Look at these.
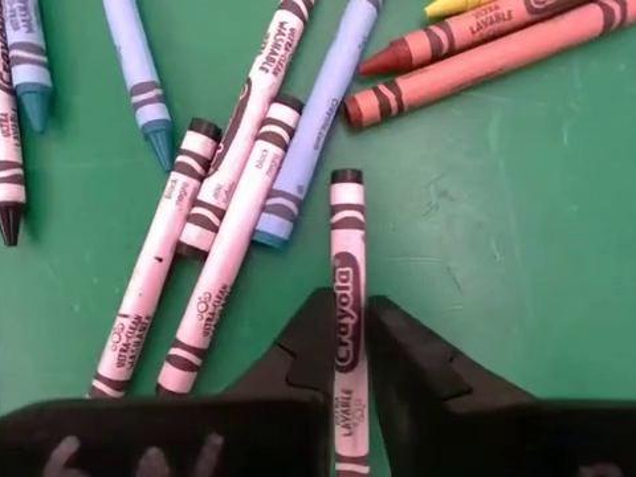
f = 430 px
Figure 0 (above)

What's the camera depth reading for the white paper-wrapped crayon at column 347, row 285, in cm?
Roughly 10.6 cm.
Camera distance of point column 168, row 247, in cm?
Roughly 11.5 cm.
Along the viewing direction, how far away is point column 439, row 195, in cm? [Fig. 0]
Roughly 12.4 cm.
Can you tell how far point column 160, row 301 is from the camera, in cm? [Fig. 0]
Roughly 11.9 cm.
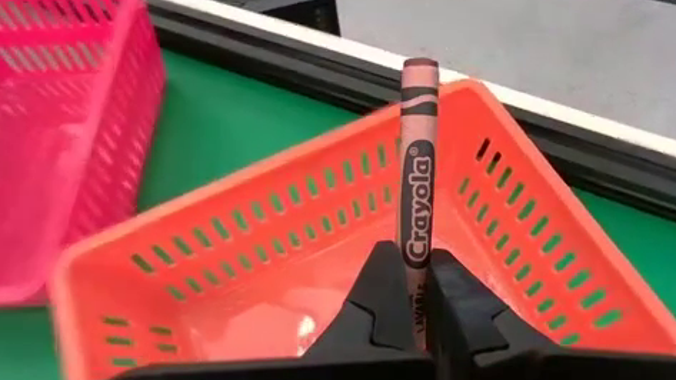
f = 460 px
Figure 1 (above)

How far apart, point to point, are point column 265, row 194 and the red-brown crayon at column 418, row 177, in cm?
Roughly 7.6 cm.
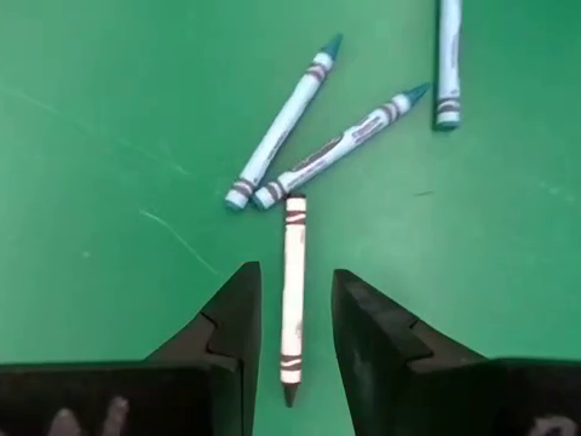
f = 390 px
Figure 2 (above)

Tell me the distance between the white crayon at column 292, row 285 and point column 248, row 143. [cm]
Roughly 6.6 cm.
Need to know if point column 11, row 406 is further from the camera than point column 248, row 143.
Nope.
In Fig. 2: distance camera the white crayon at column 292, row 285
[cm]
Roughly 16.8 cm.
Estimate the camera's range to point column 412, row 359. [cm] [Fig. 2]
Roughly 6.4 cm.
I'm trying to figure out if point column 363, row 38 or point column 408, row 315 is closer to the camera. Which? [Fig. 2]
Point column 408, row 315.
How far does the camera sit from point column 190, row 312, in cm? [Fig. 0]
Roughly 11.1 cm.
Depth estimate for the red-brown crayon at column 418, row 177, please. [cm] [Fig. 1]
Roughly 10.1 cm.
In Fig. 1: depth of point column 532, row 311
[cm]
Roughly 17.4 cm.
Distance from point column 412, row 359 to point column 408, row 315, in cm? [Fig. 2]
Roughly 1.7 cm.
